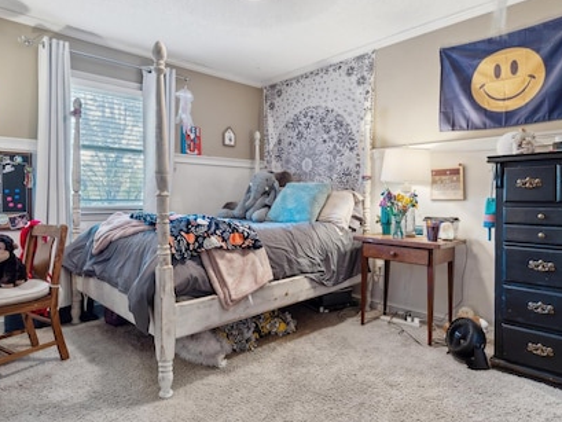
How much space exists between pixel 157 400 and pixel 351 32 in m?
3.12

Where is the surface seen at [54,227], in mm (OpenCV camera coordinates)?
(-1411, 105, 2329)

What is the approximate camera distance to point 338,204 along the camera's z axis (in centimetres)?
343

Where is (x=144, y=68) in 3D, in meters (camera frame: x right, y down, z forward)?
(-1.28, -1.34, 3.58)

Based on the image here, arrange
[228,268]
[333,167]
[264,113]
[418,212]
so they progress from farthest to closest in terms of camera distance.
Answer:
[264,113], [333,167], [418,212], [228,268]

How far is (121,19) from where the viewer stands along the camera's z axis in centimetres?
306

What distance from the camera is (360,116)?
12.1 feet

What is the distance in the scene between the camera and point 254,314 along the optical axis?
95.1 inches

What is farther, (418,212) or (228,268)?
(418,212)

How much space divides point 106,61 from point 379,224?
2938 mm

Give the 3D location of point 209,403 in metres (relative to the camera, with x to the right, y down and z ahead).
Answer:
(-0.35, 0.95, 1.85)

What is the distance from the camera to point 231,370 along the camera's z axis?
7.29 ft

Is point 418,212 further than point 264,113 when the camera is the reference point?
No

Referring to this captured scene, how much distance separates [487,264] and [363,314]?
1.00 metres

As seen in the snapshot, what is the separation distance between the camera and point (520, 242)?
86.9 inches

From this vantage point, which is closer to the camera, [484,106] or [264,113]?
[484,106]

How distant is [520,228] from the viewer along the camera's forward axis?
221 centimetres

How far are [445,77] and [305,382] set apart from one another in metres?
2.56

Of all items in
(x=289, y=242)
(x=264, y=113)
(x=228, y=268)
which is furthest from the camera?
(x=264, y=113)

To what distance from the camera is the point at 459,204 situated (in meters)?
3.06

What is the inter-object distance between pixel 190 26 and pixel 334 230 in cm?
209

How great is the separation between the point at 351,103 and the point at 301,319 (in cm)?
211

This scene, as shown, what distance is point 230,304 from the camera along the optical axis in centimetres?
217
